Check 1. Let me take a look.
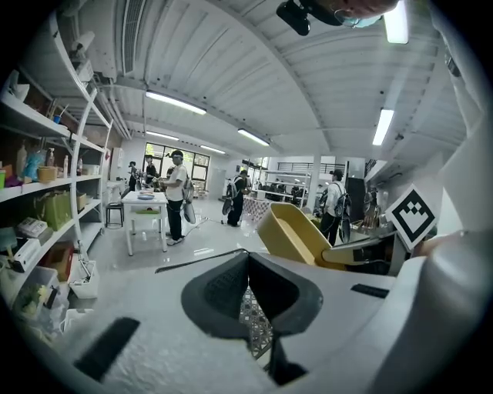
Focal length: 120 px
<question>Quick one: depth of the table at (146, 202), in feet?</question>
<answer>4.0 ft</answer>
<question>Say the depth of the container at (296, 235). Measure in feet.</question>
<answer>0.7 ft</answer>
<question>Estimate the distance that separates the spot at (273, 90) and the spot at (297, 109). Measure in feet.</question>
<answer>2.4 ft</answer>
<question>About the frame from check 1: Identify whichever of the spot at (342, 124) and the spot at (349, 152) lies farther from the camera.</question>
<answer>the spot at (349, 152)</answer>
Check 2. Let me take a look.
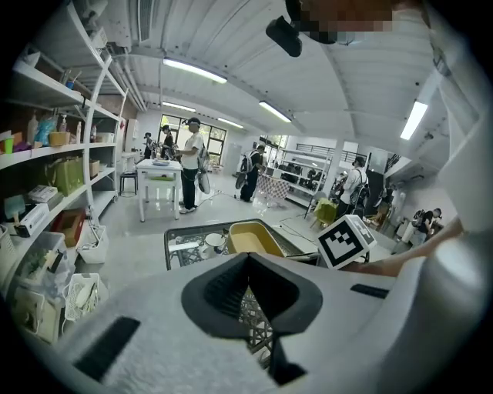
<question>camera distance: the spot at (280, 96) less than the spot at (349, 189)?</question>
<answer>no</answer>
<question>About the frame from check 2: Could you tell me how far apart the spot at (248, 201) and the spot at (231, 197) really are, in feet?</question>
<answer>1.6 ft</answer>
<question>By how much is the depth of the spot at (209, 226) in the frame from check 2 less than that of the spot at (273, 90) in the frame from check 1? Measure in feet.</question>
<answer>3.4 ft</answer>
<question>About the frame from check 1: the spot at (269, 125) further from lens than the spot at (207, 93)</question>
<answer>yes</answer>
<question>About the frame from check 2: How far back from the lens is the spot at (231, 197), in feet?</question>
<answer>10.4 ft</answer>
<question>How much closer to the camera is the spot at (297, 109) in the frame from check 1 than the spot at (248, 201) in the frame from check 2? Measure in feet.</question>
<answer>3.8 ft</answer>
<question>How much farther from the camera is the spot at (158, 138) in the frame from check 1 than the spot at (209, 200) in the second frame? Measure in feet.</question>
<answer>4.9 ft</answer>
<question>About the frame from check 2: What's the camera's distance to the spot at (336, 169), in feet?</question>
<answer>10.9 ft</answer>
